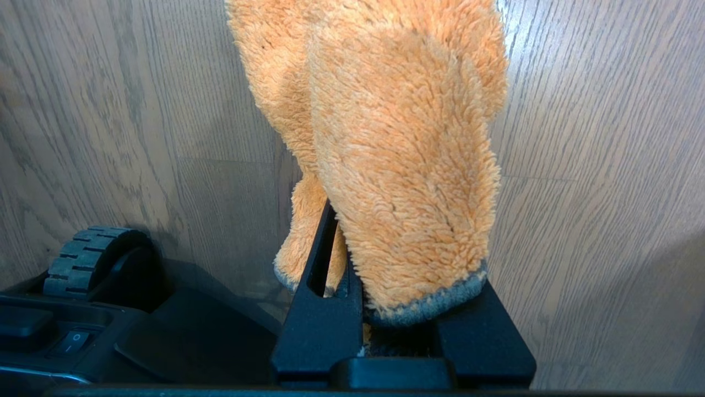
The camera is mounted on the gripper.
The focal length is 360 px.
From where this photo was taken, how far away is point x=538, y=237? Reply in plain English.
As far as I can tell, point x=538, y=237 is 0.441 m from the camera.
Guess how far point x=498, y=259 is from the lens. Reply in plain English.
Point x=498, y=259 has a depth from the camera of 0.463 m.
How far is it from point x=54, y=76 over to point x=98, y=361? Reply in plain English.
Point x=54, y=76 and point x=98, y=361 sit about 0.315 m from each other.
